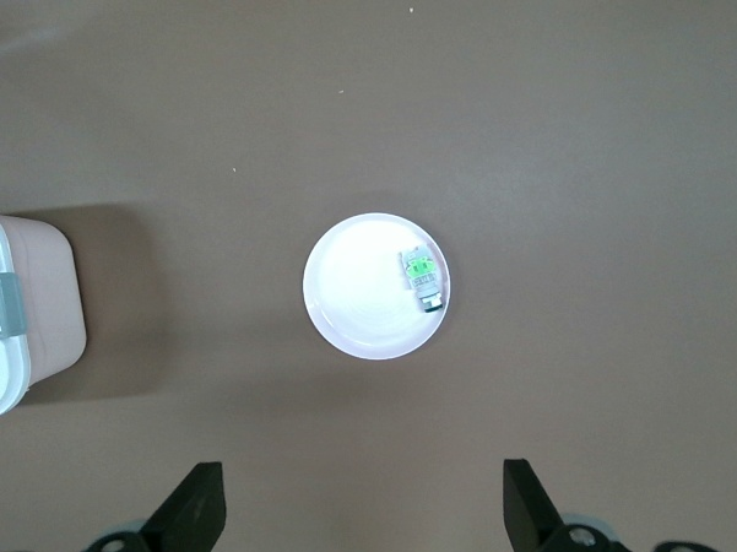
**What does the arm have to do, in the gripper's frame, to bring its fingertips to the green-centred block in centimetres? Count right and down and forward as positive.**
(4.9, -3.5, 42.4)

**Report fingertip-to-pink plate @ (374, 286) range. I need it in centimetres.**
45.0

